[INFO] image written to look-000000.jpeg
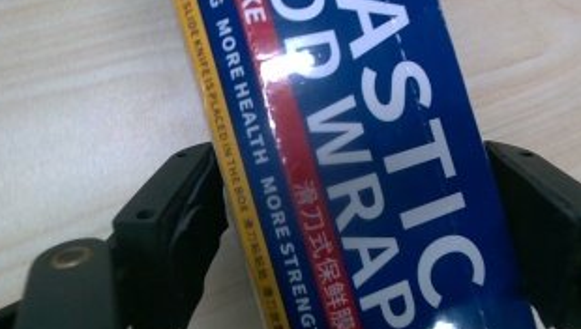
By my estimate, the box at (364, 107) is 6.4 cm from the camera.
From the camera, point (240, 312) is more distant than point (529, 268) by 5.1 cm.
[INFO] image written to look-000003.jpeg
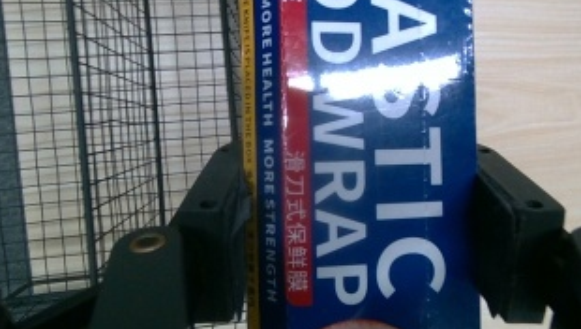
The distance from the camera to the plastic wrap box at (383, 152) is 7.9 cm.
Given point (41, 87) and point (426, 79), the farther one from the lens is point (41, 87).
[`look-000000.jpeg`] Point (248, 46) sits 6.3 cm from the camera.
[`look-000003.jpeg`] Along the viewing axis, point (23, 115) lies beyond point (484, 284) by 25.1 cm.
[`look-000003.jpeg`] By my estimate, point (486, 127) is 35.9 cm from the camera.
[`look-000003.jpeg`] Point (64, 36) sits 32.6 cm from the camera.
